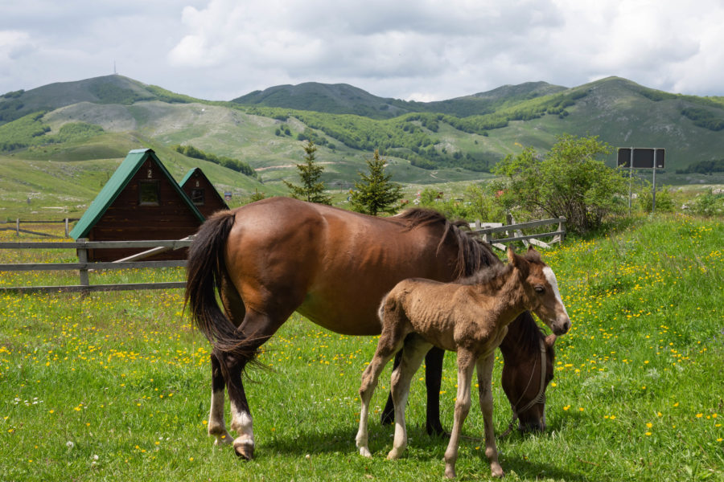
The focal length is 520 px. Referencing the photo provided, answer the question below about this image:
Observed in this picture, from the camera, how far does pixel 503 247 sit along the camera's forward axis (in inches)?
936

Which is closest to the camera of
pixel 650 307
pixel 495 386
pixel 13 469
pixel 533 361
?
pixel 13 469

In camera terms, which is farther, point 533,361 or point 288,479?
point 533,361

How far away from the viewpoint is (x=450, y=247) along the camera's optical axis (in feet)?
18.3

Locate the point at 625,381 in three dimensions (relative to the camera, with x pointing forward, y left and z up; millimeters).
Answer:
(5840, -2960, -1577)

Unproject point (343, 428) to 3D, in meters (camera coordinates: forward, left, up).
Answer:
(5.60, 0.19, -2.02)

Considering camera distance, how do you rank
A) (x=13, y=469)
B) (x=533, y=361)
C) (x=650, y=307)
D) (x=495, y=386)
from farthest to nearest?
(x=650, y=307) > (x=495, y=386) > (x=533, y=361) > (x=13, y=469)

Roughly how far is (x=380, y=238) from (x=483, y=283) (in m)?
1.25

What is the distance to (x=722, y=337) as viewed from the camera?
6.76 meters

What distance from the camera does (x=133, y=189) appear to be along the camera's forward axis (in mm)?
23625

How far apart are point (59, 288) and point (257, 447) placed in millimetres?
10398

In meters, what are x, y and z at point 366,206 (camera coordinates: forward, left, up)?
(34.16, -0.29, 2.30)

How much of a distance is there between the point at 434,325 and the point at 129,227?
2195 centimetres

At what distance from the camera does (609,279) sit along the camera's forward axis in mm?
10883

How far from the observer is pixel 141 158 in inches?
919

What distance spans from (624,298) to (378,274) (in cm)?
627

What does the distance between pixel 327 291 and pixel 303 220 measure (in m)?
0.76

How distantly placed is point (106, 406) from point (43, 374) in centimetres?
141

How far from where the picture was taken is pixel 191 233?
84.4 feet

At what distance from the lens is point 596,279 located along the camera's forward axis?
1138 cm

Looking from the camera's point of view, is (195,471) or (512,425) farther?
(512,425)

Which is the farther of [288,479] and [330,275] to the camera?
[330,275]

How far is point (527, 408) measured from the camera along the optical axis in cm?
525
